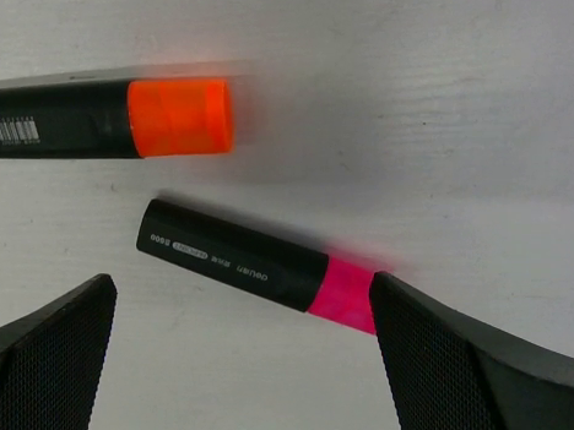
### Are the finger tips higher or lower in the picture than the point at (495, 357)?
Higher.

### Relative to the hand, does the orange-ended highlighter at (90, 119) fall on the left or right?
Left.

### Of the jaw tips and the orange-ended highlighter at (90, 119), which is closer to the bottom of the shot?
The jaw tips.

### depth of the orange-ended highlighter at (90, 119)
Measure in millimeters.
162 millimetres.

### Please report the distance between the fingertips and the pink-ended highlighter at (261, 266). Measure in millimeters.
36 millimetres.

